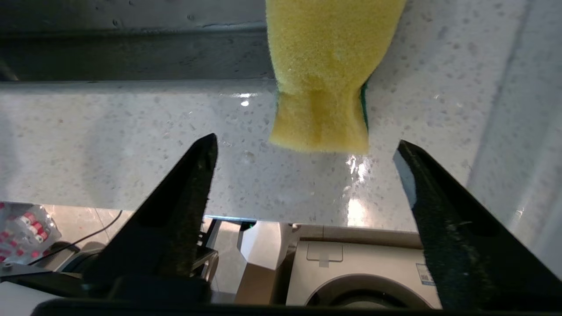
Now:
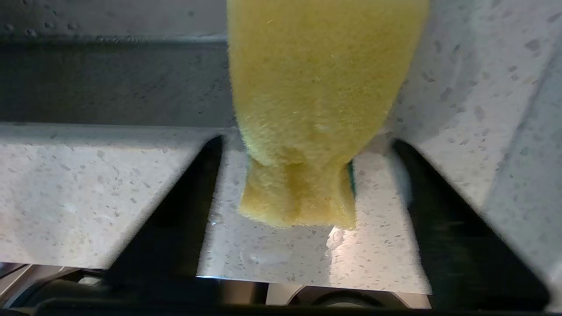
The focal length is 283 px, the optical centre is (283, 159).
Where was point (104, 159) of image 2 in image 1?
[160, 104]
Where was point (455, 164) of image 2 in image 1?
[454, 97]
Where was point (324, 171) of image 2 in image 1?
[340, 95]
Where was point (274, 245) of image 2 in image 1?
[298, 183]
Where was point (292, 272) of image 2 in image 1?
[314, 212]
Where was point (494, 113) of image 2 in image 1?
[486, 47]
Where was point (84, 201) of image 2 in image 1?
[140, 144]
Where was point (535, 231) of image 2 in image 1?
[522, 144]
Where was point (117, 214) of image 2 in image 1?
[166, 156]
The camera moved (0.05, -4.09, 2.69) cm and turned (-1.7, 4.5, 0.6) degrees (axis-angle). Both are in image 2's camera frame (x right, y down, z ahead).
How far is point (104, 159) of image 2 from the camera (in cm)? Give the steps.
Same point in image 1: (160, 104)
Lens distortion: small
With the camera's turn undone = (160, 104) rotated by (1.7, -4.5, -0.6) degrees = (131, 94)
Disparity in y = 94 - 159 = -65 px
Pixels from centre = 94 - 159 = -65 px
Depth = (focal length * move down - pixels from centre * move ahead) / disparity = (283 * (-4.09) - (-65) * 2.69) / (-65) = (-1157.47 - (-174.85)) / (-65) = -982.62 / (-65) = 15.1 cm
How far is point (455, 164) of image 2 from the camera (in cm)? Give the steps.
Same point in image 1: (454, 97)
Lens distortion: small
With the camera's turn undone = (454, 97) rotated by (1.7, -4.5, -0.6) degrees = (425, 89)
Disparity in y = 89 - 164 = -75 px
Pixels from centre = 89 - 159 = -70 px
Depth = (focal length * move down - pixels from centre * move ahead) / disparity = (283 * (-4.09) - (-70) * 2.69) / (-75) = (-1157.47 - (-188.3)) / (-75) = -969.17 / (-75) = 12.9 cm
